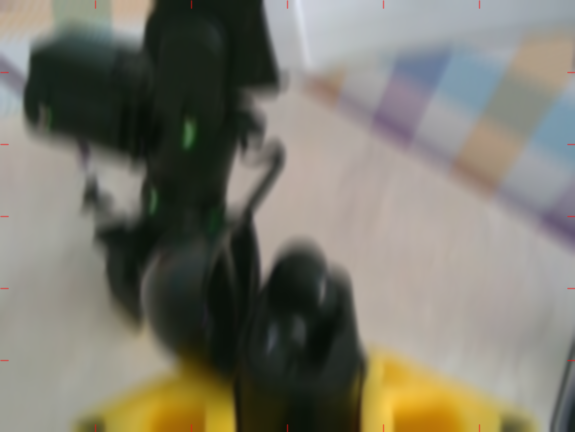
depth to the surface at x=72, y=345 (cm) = 35
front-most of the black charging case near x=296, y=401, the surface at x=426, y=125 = black charging case near x=296, y=401
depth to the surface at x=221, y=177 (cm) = 29
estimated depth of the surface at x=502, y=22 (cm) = 20
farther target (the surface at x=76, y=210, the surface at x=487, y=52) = surface at x=487, y=52
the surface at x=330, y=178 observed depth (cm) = 61
